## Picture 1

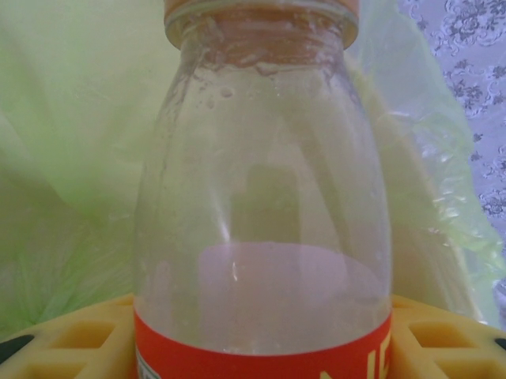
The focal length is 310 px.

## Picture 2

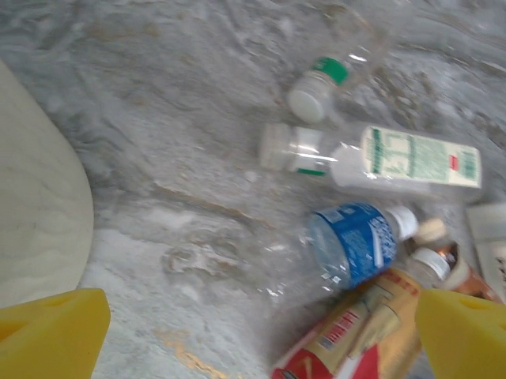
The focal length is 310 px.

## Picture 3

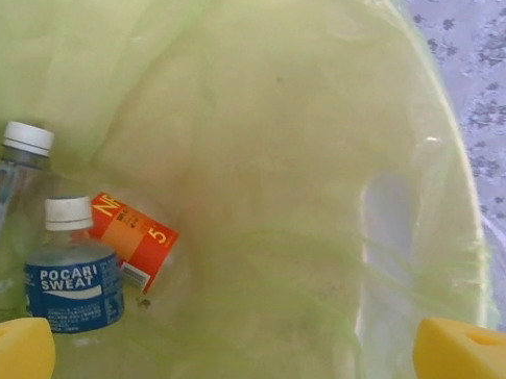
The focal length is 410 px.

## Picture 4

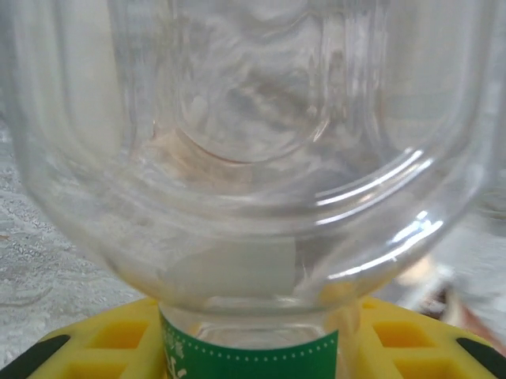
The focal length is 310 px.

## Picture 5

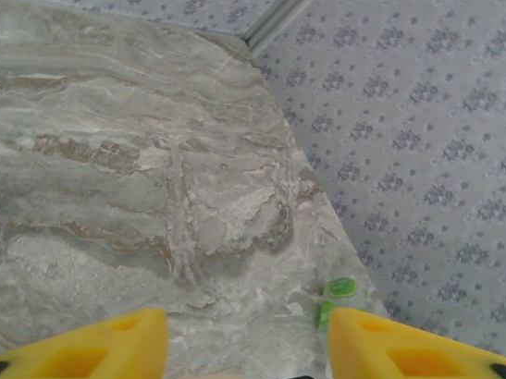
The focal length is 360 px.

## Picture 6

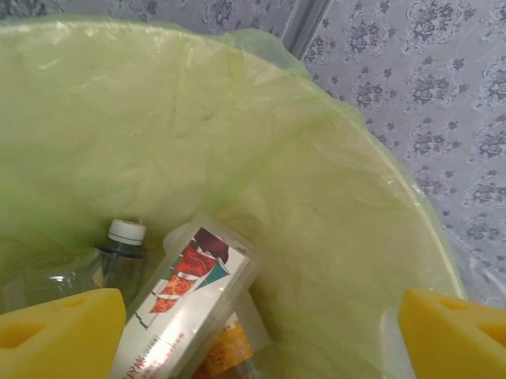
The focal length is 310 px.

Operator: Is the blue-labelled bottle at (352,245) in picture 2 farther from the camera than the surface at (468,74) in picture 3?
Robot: nope
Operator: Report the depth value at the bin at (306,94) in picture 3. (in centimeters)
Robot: 19.8 cm
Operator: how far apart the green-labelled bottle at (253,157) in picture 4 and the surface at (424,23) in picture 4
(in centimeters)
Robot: 20.5 cm
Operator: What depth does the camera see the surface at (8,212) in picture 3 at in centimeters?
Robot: 28.1 cm
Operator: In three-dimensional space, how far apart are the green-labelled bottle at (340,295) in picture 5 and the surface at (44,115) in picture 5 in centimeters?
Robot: 45.3 cm
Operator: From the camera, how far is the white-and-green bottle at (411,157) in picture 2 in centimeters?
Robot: 26.5 cm
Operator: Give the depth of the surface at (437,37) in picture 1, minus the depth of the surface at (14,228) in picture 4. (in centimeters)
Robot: 11.4 cm
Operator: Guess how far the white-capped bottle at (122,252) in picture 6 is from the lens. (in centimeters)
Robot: 28.6 cm
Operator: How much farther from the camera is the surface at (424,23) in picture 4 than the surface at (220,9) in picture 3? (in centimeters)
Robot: 8.1 cm
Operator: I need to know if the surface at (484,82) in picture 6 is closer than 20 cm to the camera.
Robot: nope
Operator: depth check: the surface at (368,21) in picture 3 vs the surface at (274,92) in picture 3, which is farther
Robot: the surface at (274,92) in picture 3
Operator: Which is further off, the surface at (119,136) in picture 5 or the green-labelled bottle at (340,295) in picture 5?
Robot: the green-labelled bottle at (340,295) in picture 5
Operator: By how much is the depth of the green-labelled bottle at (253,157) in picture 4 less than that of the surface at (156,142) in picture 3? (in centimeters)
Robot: 5.7 cm
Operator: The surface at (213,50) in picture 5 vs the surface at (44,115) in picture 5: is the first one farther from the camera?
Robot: yep
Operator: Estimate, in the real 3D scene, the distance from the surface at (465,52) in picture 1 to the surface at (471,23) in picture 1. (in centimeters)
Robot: 2.8 cm
